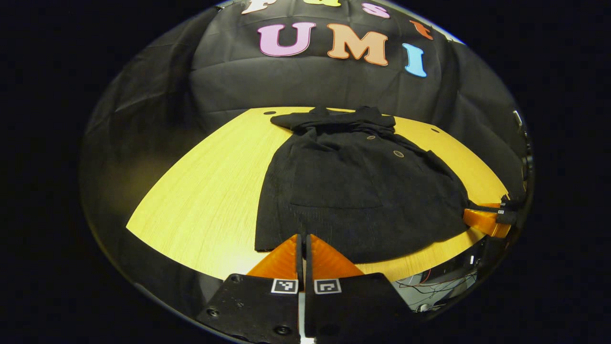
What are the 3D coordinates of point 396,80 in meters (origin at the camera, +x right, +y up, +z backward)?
(0.477, 0.554, -0.534)

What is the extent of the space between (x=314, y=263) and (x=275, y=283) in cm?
3.7

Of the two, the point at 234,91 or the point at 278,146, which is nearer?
the point at 278,146

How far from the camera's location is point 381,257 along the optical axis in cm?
11.7

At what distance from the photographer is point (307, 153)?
26.3 centimetres

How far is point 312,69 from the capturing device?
0.562 metres

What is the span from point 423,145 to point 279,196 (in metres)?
0.446

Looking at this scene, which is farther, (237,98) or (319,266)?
(237,98)

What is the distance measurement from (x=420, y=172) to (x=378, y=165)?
0.298 ft

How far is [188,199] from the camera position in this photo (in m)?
0.178

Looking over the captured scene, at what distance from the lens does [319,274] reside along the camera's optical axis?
0.075 meters

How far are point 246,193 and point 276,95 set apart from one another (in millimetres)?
661

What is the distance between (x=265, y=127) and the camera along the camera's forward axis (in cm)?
41.5

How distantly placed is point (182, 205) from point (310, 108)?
25.01 inches

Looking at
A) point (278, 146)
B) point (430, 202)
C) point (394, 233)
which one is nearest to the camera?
point (394, 233)

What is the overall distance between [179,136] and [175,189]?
23.17 inches

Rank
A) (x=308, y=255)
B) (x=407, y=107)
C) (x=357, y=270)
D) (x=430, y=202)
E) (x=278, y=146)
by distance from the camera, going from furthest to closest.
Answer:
(x=407, y=107) → (x=278, y=146) → (x=430, y=202) → (x=308, y=255) → (x=357, y=270)

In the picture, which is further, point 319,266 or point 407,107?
point 407,107

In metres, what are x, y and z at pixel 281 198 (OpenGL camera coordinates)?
(-0.030, -0.035, -0.187)

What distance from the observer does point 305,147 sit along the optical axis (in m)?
0.277

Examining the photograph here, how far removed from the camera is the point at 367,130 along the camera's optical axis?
0.329 metres

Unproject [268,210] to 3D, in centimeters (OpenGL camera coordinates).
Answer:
(-4.4, -5.0, -17.1)

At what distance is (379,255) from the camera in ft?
0.393
